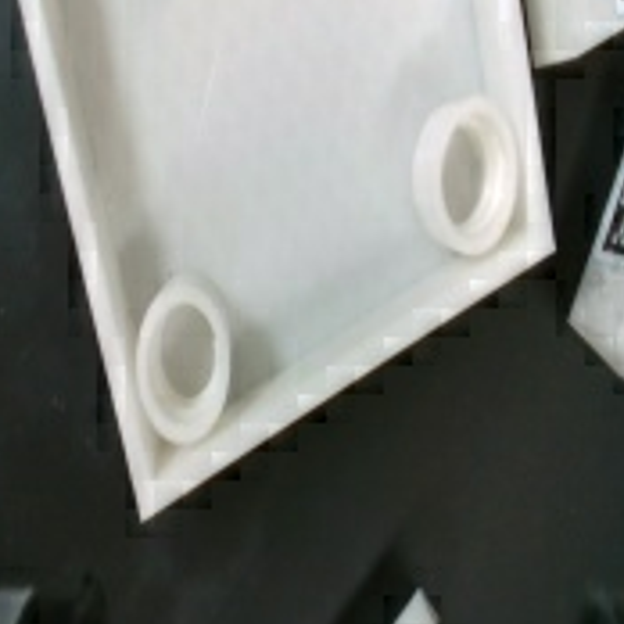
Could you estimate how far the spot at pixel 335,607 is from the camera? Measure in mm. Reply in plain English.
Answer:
Close to 248mm.
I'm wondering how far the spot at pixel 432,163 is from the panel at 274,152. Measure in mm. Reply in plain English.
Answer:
Just about 61mm.
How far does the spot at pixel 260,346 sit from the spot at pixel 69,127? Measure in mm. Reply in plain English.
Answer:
My estimate is 84mm.
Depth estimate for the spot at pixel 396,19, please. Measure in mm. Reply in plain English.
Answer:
Estimated at 227mm.
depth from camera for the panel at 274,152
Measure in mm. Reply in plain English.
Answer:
225mm.
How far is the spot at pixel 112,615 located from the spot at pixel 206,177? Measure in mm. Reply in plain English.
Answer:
That's roughly 109mm.
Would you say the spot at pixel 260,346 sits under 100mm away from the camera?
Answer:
Nope
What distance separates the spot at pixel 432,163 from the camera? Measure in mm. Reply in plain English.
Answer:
Roughly 214mm from the viewpoint.
